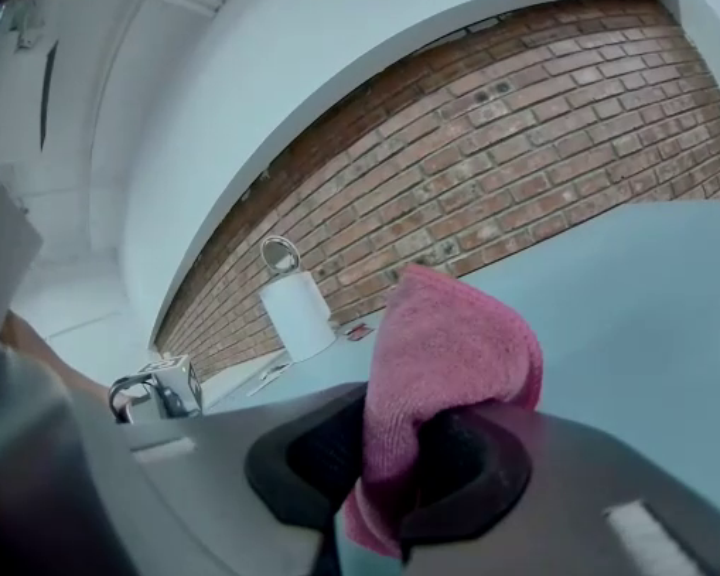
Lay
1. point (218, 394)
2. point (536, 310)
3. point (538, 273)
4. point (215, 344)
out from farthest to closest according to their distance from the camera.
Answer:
point (215, 344)
point (218, 394)
point (538, 273)
point (536, 310)

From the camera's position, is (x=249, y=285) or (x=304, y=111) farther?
(x=249, y=285)

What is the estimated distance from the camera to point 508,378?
0.233 ft

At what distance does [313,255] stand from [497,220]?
0.599 m

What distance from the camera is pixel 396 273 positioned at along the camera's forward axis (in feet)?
2.084

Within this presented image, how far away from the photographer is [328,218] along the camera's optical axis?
696 mm

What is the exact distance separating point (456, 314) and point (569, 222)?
587 mm

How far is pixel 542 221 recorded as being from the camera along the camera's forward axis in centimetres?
41.2

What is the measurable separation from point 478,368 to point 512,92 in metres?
0.705

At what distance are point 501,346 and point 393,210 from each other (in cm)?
57.2

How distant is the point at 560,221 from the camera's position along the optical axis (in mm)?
388

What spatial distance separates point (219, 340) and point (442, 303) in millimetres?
1568

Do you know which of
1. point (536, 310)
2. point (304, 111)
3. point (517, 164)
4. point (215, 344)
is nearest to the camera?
point (536, 310)

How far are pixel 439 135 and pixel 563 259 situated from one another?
44.8cm

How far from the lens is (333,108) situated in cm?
58.6

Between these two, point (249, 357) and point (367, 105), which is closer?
point (367, 105)

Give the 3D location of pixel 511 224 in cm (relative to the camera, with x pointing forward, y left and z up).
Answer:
(45.3, -38.5, 16.4)

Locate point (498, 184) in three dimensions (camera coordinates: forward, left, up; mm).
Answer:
(443, -348, 266)

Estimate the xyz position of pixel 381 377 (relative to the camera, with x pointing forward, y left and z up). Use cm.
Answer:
(8.5, -0.8, -3.7)

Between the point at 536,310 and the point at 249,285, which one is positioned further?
the point at 249,285

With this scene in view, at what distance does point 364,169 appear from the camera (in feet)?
1.965

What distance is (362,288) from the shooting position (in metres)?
0.701

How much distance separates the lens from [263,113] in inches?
22.12
